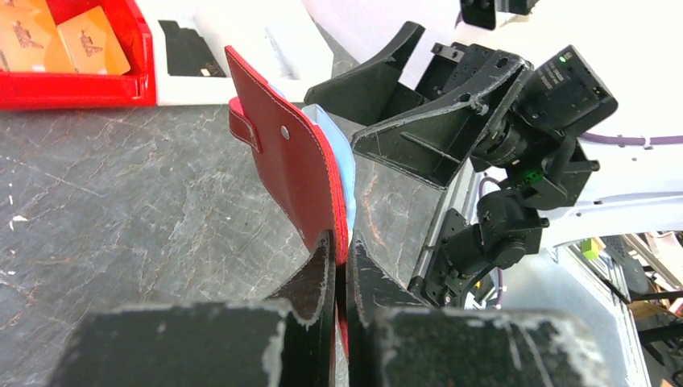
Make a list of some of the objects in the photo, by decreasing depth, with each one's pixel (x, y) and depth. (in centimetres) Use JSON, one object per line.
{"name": "white box", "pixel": [279, 39], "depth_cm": 54.5}
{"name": "orange card", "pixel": [91, 43], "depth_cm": 34.5}
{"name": "red plastic tray", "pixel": [137, 88], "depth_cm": 33.0}
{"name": "orange card", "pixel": [30, 41], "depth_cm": 32.4}

